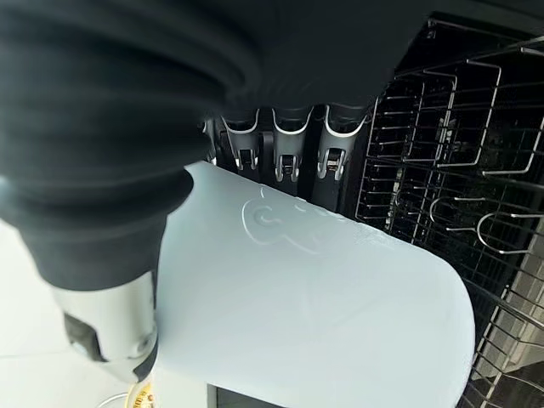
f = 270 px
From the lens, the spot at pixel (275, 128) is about 5 inches away.
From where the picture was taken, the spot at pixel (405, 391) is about 5 inches away.
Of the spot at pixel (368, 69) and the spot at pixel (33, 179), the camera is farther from the spot at pixel (368, 69).
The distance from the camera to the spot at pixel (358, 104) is 3 inches.
